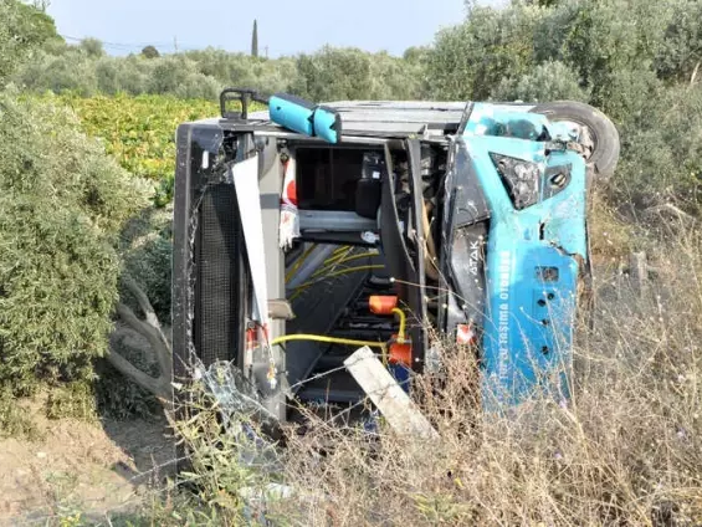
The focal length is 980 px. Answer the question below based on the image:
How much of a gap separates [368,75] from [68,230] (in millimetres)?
23025

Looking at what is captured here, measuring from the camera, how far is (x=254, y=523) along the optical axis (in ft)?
13.2

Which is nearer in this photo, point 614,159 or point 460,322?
point 460,322

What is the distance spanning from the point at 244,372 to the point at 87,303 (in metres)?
1.62

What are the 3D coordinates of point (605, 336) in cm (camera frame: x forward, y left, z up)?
(522, -136, -39)

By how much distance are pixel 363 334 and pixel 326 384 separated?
37.8 inches

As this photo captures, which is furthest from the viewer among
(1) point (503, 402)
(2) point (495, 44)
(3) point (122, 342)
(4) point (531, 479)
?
(2) point (495, 44)

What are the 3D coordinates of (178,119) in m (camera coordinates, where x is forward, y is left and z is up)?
(20.43, 3.61, 3.00)

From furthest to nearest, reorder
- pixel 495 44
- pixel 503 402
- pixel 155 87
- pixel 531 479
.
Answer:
pixel 155 87, pixel 495 44, pixel 503 402, pixel 531 479

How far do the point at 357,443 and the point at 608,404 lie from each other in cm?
114

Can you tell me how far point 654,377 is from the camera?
14.1 feet

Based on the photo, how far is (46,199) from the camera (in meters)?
6.49

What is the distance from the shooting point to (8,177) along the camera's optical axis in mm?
6511

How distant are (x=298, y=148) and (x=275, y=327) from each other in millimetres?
1207

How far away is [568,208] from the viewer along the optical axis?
5.25 metres

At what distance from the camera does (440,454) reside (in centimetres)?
400

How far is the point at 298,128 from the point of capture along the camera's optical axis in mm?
5037

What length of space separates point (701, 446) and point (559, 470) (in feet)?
1.76

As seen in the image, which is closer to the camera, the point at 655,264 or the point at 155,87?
the point at 655,264

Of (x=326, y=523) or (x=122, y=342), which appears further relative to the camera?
(x=122, y=342)

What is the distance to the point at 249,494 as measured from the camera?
4.22 metres

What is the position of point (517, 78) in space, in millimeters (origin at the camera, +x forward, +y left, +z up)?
(14275, -2428, 2691)

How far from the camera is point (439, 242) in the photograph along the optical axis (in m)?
5.21
